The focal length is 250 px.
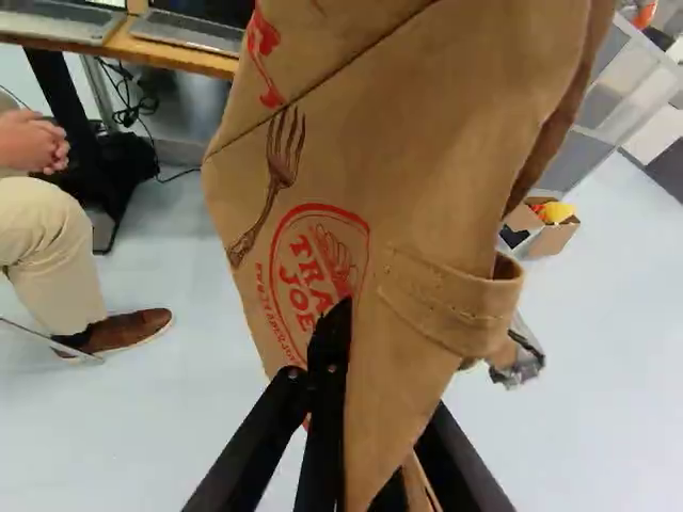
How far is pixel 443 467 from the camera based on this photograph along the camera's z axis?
3.66 inches

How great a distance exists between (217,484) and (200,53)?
29.18 inches

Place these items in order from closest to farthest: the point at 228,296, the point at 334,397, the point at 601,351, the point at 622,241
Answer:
1. the point at 334,397
2. the point at 228,296
3. the point at 601,351
4. the point at 622,241

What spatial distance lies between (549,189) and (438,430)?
2.834 metres

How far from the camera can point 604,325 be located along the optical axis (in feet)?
5.086

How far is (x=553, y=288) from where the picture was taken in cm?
162.5

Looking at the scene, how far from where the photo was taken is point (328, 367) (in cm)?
12.7

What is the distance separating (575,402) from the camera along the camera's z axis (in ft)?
3.792

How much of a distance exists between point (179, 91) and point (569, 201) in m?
3.311

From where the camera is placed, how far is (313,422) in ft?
0.333

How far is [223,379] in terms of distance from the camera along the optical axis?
82.4 centimetres

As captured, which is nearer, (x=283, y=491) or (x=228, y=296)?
(x=283, y=491)

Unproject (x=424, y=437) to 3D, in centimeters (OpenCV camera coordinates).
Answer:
(3.0, 7.0, 10.4)

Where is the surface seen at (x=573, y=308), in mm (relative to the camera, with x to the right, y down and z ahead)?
(1381, 259, 1564)

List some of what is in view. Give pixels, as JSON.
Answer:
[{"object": "folded paper strip", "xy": [447, 303]}]

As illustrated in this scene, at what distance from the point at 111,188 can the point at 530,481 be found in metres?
1.913

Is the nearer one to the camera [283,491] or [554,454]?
[283,491]

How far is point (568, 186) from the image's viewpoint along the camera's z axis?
89.66 inches
